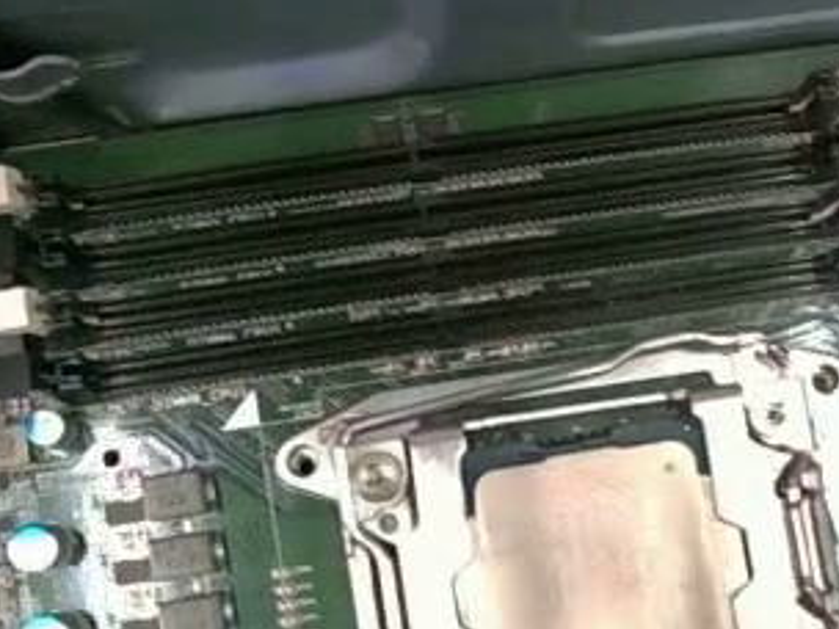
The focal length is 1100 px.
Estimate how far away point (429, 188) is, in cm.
19.5
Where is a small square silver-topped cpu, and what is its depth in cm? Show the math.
Location: (608, 564)
Endpoints: (463, 597), (740, 565)
Size in the image = sqrt((740 - 463)**2 + (597 - 565)**2) = 279 px
Actual size ~ 4.8 cm
Distance = focal length * actual size / size in the image = 1100 * 4.8 / 279 = 18.9 cm
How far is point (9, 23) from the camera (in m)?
0.162
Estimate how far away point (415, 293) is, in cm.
19.3
